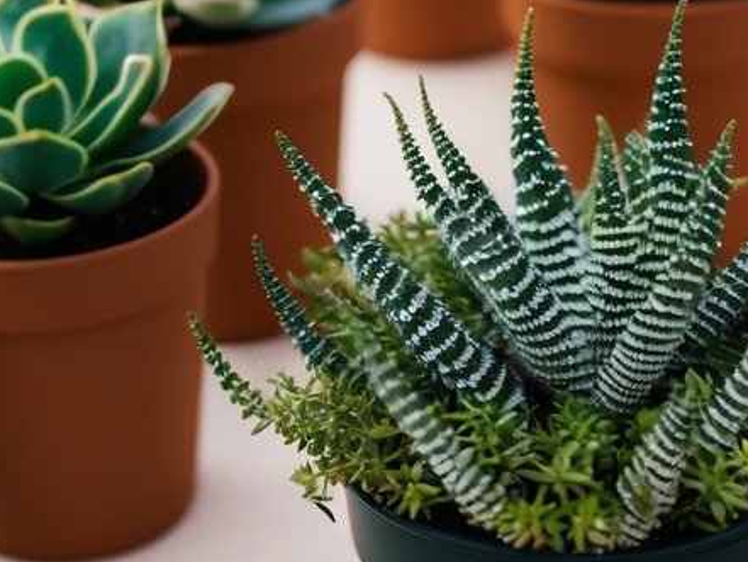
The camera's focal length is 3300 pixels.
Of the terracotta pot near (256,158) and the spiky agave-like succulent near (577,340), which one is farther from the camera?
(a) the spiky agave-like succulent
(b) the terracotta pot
(b)
